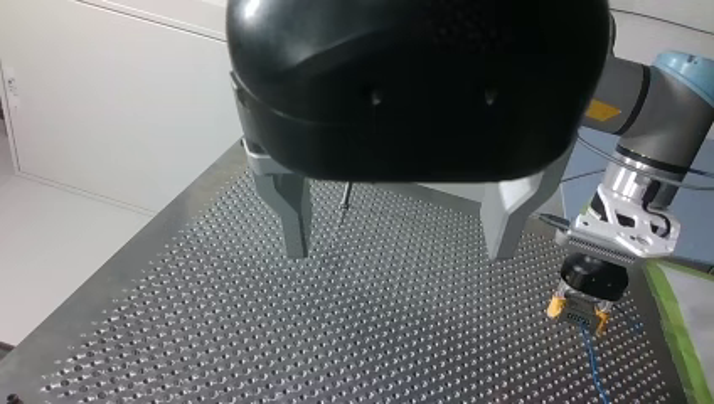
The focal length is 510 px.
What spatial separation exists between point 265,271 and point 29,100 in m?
1.467

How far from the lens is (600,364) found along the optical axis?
2.336ft

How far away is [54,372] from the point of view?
1.711 ft

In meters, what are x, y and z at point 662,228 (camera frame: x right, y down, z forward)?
(0.314, 0.011, 0.538)

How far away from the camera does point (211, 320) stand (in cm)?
62.3

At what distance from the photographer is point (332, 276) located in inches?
29.21

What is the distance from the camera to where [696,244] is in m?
1.041

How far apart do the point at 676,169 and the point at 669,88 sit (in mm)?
86

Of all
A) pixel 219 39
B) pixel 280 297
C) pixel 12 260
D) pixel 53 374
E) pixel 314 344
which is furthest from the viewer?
pixel 12 260

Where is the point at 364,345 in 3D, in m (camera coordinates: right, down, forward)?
(0.002, 0.161, 0.645)

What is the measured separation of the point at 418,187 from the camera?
1.023 metres

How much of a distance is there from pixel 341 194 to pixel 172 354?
44.8 cm

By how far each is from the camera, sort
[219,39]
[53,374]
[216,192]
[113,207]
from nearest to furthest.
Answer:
[53,374] → [216,192] → [219,39] → [113,207]

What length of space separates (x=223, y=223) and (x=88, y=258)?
43.80 inches

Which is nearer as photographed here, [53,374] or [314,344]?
[53,374]

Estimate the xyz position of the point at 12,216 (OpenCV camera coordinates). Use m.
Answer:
(-1.193, -0.006, 1.747)

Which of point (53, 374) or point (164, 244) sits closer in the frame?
point (53, 374)

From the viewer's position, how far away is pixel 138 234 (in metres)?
0.723

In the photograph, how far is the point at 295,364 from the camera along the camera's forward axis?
0.597 meters

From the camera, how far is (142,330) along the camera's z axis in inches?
23.14

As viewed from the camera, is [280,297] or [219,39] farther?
[219,39]

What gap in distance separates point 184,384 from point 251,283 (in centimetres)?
17.7

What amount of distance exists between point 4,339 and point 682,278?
5.331ft
